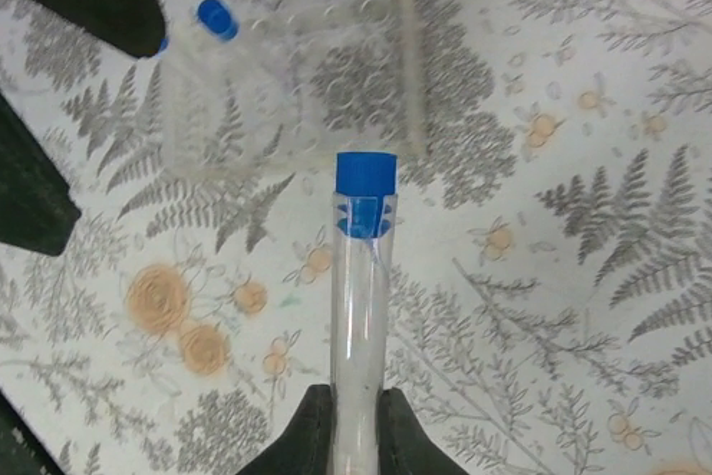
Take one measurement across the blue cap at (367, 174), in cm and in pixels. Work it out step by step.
True size ≈ 1.2 cm
Edges: (336, 174), (395, 174)
Size in the image = 395 - 336 = 59 px
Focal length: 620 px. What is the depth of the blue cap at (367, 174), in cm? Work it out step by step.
Depth = focal length × true size / size in the image = 620 × 1.2 / 59 = 12.6 cm
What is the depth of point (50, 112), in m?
0.38
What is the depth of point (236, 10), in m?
0.35
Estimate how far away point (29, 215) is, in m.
0.10
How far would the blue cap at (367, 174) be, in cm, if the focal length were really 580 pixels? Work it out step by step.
Depth = focal length × true size / size in the image = 580 × 1.2 / 59 = 11.8 cm
